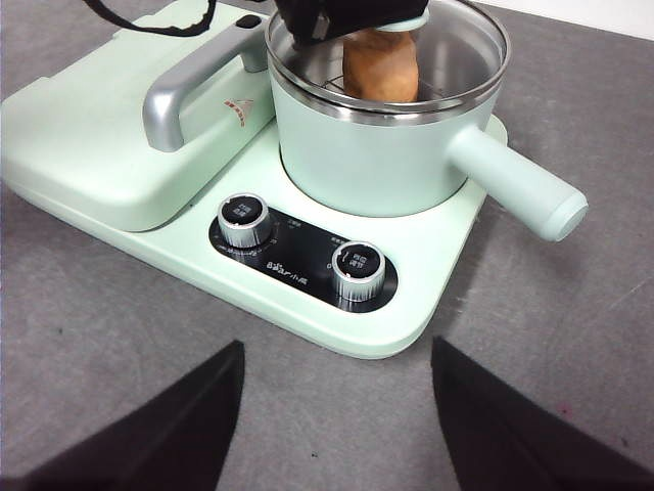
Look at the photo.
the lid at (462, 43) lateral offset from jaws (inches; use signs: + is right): 3.7
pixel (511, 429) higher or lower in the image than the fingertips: lower
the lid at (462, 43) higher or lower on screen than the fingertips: higher
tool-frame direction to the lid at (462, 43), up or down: up
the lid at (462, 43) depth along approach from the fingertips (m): 0.265
